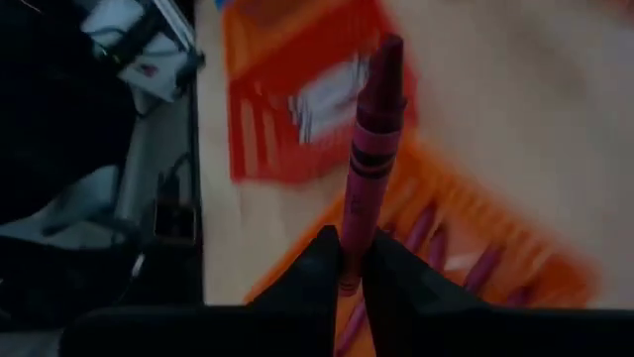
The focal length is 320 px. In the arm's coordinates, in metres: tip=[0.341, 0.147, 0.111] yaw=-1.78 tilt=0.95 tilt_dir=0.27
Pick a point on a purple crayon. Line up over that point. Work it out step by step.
Purple crayon: at (371, 149)
Going straight down, the gripper lands at: (438, 278)
Error right in the picture ≈ 0.028 m (measured parallel to the ground, though from here the point appears left of the landing spot)
Error up in the picture ≈ 0.003 m
Picture right, in the arm's axes = (cos(yaw), sin(yaw)) = (cos(-1.78), sin(-1.78)) = (-0.208, -0.978)
Picture up, in the arm's axes = (-sin(yaw), cos(yaw)) = (0.978, -0.208)
Move = error right × picture right + error up × picture up = 0.028 × (-0.208, -0.978) + 0.003 × (0.978, -0.208) = (-0.003, -0.028) m
Target = tip + move = (0.341, 0.147) + (-0.003, -0.028) = (0.338, 0.119) m
Length of the move = √((-0.003)² + (-0.028)²) = 0.028 m
Lined up before the move (within 0.02 m)? 0.028 ≥ 0.02, so no
